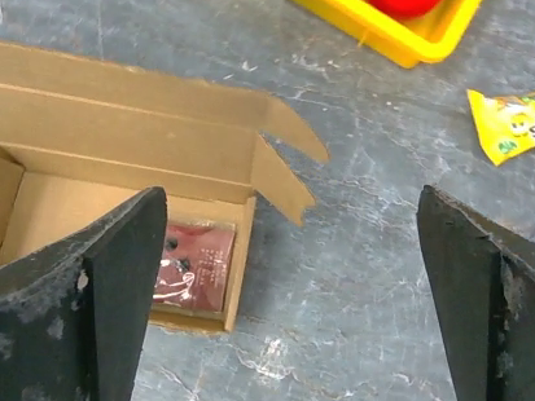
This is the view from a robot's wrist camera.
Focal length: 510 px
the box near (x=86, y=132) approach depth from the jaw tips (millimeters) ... 113
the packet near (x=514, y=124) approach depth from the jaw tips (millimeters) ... 191
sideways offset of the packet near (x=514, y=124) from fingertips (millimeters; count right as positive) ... +183
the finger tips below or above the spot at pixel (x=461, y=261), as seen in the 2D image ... above
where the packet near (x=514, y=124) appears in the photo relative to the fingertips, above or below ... above
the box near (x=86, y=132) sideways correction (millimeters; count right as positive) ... -122
